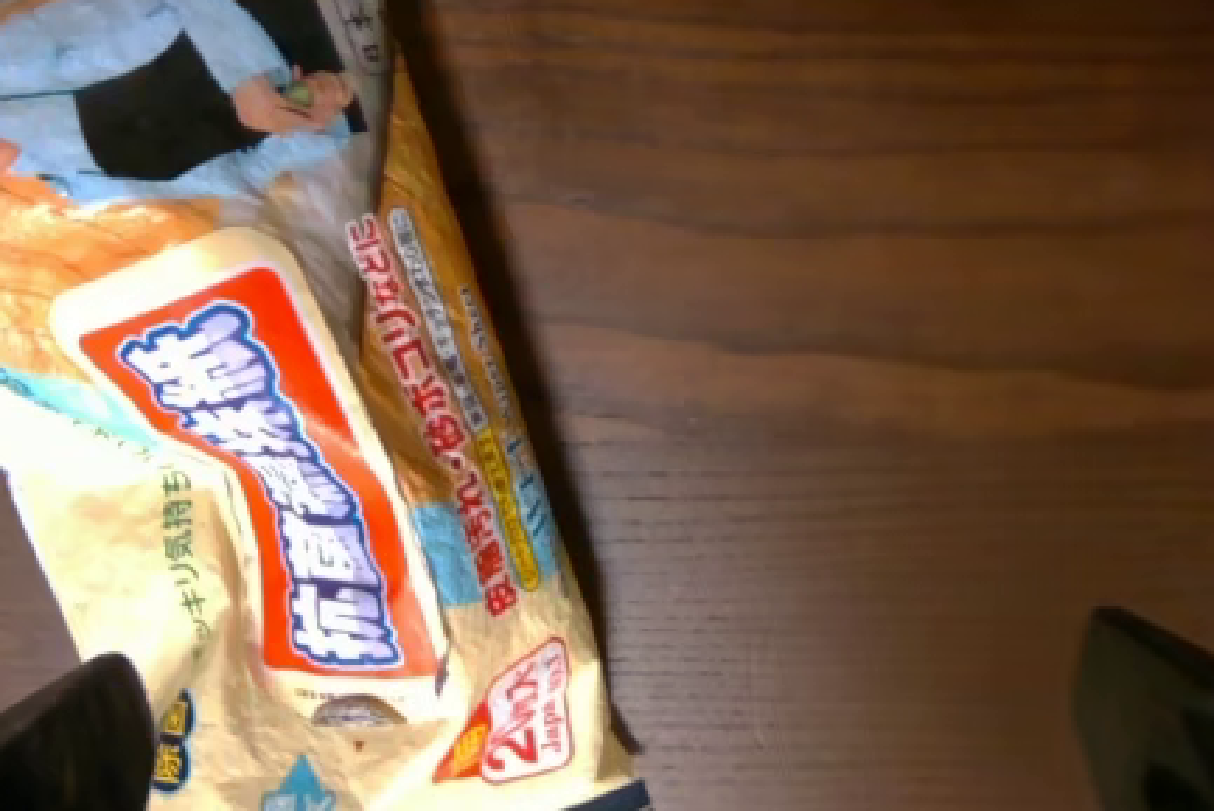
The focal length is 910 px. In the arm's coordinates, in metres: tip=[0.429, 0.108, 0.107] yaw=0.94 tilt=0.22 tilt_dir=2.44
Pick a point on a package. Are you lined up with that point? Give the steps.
Package: at (93, 197)
Where the gripper would land: (581, 429)
Error right in the picture ≈ -0.079 m
Error up in the picture ≈ 0.052 m
Picture right, in the arm's axes = (cos(yaw), sin(yaw)) = (cos(0.94), sin(0.94)) = (0.590, 0.808)
Picture up, in the arm's axes = (-sin(yaw), cos(yaw)) = (-0.808, 0.590)
Move = error right * picture right + error up * picture up = -0.079 * (0.590, 0.808) + 0.052 * (-0.808, 0.590) = (-0.089, -0.033) m
Goal = tip + move = (0.429, 0.108) + (-0.089, -0.033) = (0.340, 0.075) m
Length of the move = sqrt((-0.089)^2 + (-0.033)^2) = 0.095 m
Lined up (within 0.02 m)? 0.095 >= 0.02, so no
